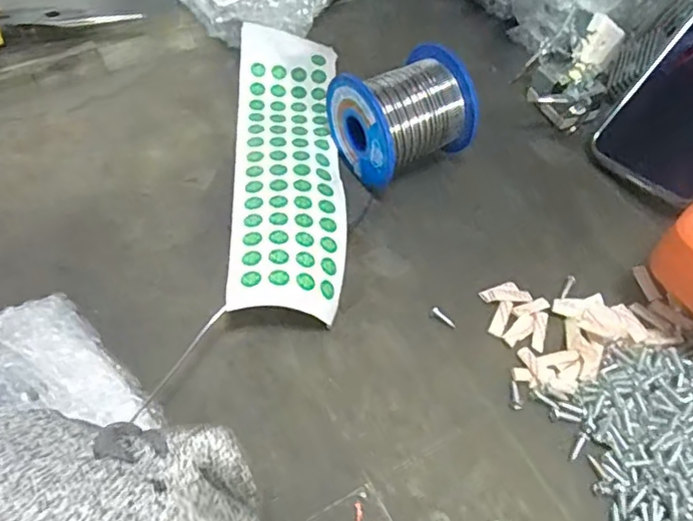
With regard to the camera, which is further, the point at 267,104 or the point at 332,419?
the point at 267,104

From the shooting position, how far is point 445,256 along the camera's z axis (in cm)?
32.7

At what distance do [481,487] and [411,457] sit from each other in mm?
32

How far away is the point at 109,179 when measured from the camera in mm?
341

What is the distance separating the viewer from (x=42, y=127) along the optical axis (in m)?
0.37

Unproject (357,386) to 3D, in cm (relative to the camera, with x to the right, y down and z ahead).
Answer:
(0.5, 5.9, 28.0)

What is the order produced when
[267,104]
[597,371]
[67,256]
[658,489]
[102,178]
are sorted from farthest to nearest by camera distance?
[267,104] > [102,178] > [67,256] > [597,371] > [658,489]

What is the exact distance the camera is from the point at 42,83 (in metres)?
0.39

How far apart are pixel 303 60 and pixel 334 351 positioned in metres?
0.20

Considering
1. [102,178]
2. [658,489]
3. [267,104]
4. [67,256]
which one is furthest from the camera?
[267,104]

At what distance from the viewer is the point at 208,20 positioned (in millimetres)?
417

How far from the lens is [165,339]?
0.29 m

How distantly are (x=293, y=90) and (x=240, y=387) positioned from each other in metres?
0.20

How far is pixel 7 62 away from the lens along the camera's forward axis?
39.3cm

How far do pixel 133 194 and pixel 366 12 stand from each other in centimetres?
23.1

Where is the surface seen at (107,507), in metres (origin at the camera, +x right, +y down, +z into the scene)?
(-0.062, 0.064, 0.154)

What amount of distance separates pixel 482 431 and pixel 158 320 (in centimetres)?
16.3

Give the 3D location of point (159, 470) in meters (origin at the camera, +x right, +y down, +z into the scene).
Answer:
(-0.054, 0.060, 0.171)

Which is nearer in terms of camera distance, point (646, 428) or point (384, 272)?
point (646, 428)

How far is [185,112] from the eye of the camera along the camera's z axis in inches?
14.80

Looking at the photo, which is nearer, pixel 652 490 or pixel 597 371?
pixel 652 490

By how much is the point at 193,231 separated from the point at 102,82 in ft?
0.47

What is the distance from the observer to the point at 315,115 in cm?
37.4
